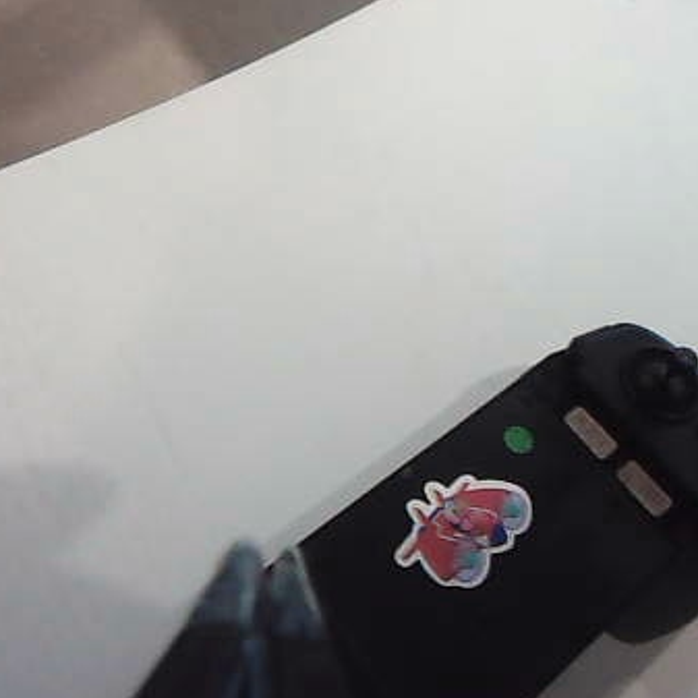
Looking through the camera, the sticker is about 12 in away.
